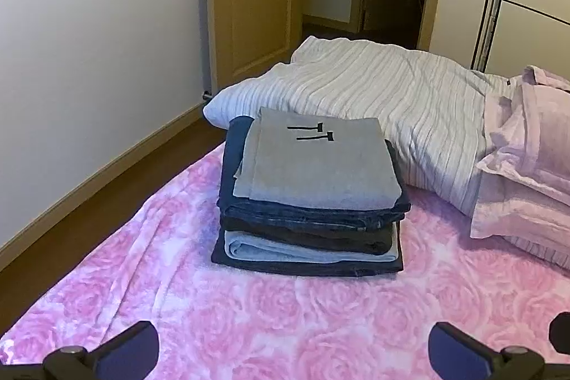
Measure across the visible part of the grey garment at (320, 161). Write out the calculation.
Physical size ≈ 23.3 cm
Endpoints: (243, 154), (393, 168)
Size in the image = √((393 − 243)² + (168 − 154)²) = 151 px
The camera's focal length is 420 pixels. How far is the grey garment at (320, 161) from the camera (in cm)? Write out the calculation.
Depth = focal length × physical size / size in the image = 420 × 23.3 / 151 = 64.8 cm
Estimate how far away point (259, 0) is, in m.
1.85
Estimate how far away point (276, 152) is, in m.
0.65
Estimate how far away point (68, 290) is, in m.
0.61
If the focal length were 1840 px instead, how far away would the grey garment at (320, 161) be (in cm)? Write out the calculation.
Depth = focal length × physical size / size in the image = 1840 × 23.3 / 151 = 283.9 cm
